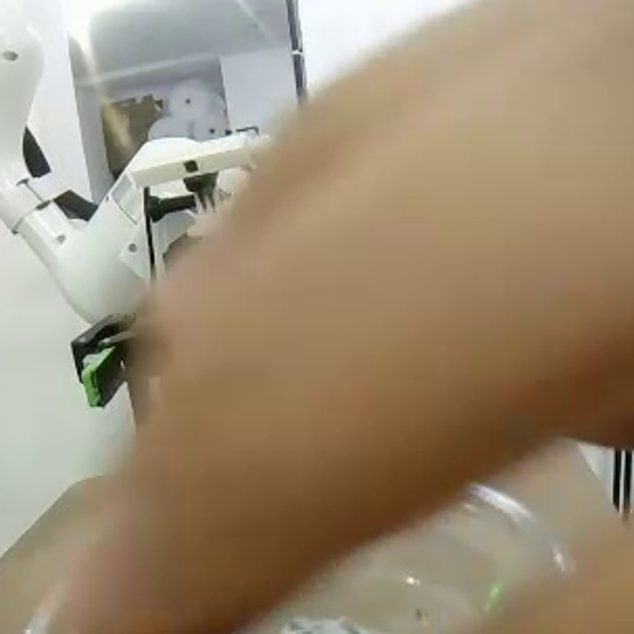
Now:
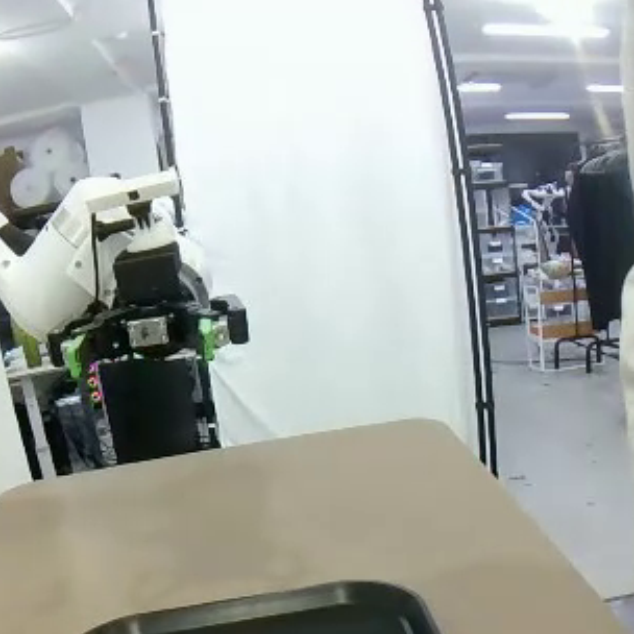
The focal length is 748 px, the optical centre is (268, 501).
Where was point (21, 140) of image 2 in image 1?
[160, 89]
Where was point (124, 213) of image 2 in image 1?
[182, 188]
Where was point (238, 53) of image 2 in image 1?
[376, 7]
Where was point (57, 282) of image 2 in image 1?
[111, 266]
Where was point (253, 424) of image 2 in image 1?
hidden
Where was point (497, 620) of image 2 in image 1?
out of view
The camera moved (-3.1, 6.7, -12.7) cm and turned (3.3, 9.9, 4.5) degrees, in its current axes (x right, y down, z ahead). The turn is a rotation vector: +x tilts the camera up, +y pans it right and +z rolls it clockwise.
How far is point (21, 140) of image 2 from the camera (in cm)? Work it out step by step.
Same point in image 1: (160, 89)
Lens distortion: too large to triangulate
Depth: about 522.3 cm
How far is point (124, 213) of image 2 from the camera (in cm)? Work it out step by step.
Same point in image 1: (182, 188)
Lens distortion: too large to triangulate
Depth: about 57.3 cm
